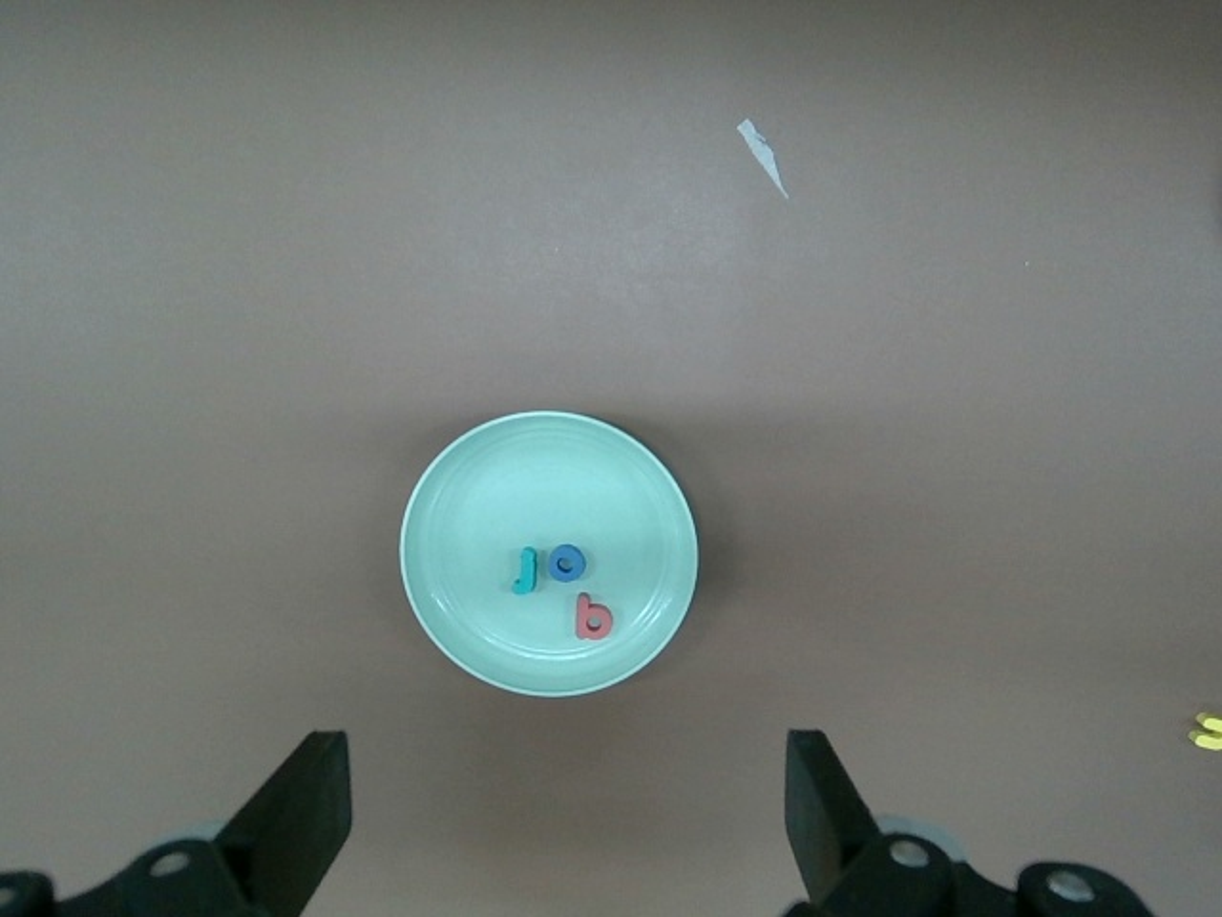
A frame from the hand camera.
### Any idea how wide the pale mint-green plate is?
The pale mint-green plate is approximately 19.9 centimeters in width.

